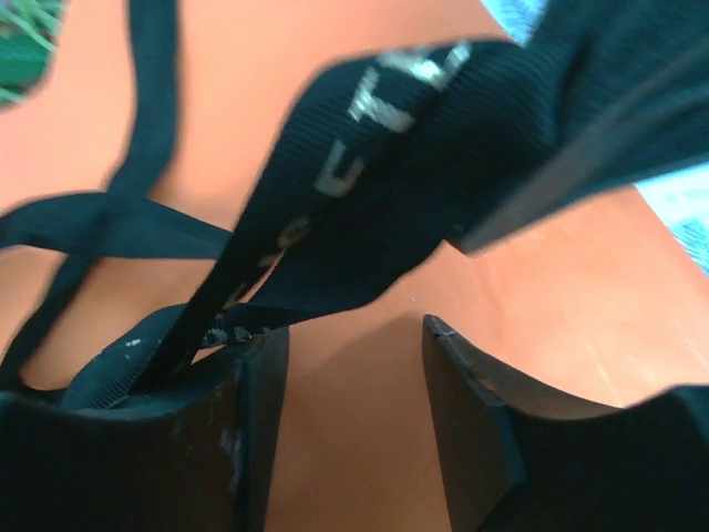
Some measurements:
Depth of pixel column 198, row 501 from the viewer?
~7.1 cm
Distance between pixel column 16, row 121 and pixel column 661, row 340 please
~26.1 cm
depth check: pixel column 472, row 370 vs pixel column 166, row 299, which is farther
pixel column 166, row 299
